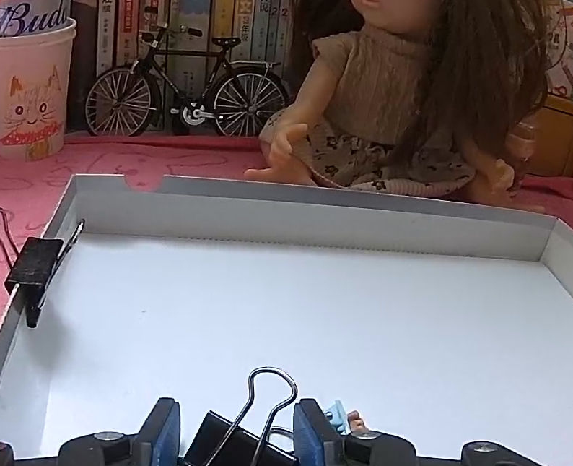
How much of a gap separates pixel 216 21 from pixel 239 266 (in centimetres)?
26.5

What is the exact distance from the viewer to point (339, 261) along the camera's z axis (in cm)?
29.0

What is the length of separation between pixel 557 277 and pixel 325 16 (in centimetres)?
24.6

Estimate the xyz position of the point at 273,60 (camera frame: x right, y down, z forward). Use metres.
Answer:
(-0.010, -0.149, 0.448)

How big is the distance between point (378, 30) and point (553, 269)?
7.89 inches

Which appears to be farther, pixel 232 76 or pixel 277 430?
pixel 232 76

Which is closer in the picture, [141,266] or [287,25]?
[141,266]

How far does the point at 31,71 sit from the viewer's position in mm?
327

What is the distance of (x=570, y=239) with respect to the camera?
31.1cm

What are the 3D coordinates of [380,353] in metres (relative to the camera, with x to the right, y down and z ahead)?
(0.041, 0.051, 0.226)

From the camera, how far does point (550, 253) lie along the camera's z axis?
1.071 ft

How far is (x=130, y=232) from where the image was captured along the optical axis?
276 millimetres

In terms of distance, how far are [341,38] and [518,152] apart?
17.8 centimetres

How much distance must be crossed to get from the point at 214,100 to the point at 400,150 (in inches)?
6.28

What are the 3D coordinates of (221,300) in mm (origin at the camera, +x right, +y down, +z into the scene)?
(-29, 30, 241)

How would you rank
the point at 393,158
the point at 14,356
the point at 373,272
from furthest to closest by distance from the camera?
the point at 393,158 → the point at 373,272 → the point at 14,356

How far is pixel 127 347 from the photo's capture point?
0.655ft

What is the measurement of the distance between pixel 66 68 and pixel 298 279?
23.6 cm

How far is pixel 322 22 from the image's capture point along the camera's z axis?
387 mm

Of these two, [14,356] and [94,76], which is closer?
[14,356]

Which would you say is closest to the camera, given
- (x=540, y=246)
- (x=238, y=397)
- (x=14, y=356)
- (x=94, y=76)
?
(x=14, y=356)

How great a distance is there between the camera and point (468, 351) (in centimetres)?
23.7

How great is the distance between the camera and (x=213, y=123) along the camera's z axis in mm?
434
